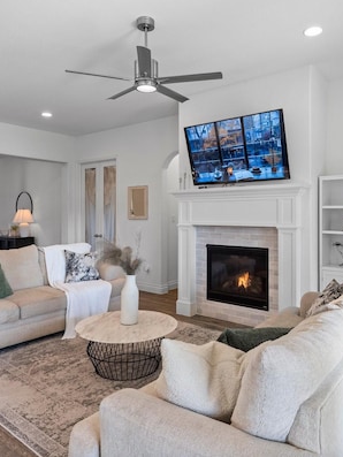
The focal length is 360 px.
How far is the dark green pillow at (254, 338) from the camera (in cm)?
171.3
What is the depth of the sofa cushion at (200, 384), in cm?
130.2
